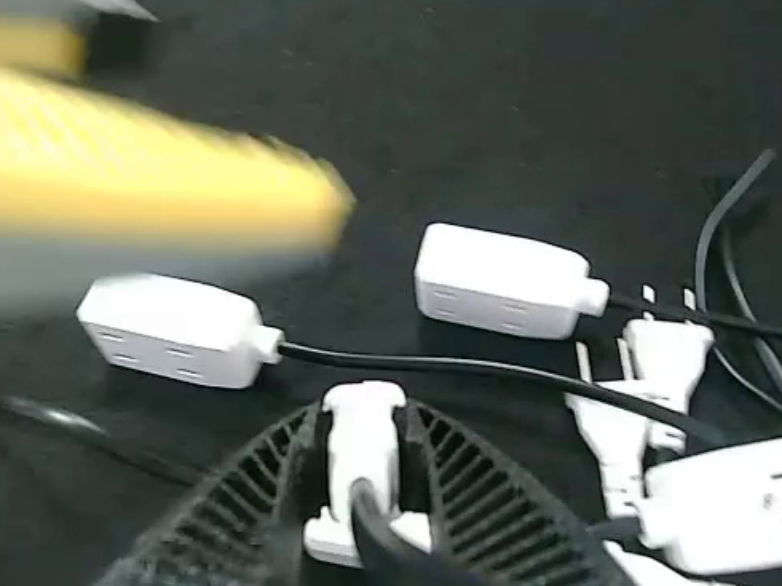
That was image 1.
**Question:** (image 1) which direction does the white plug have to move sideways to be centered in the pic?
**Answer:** left

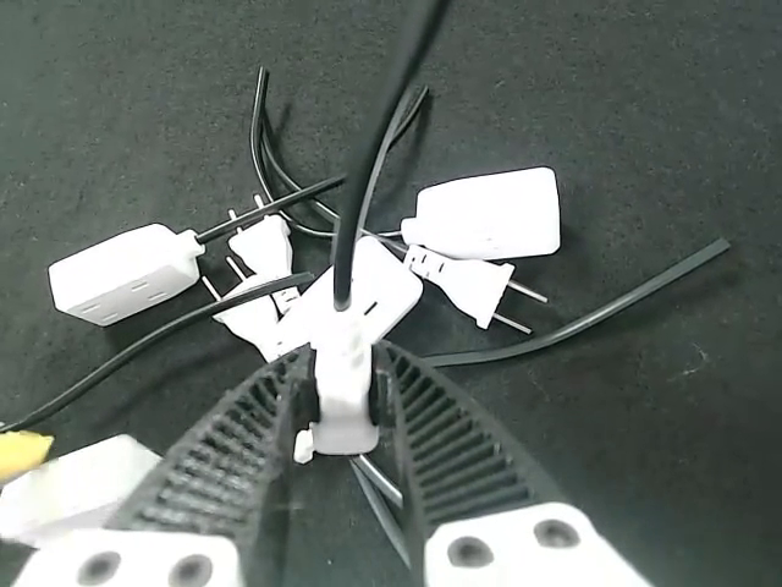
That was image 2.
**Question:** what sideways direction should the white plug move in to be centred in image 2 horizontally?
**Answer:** right

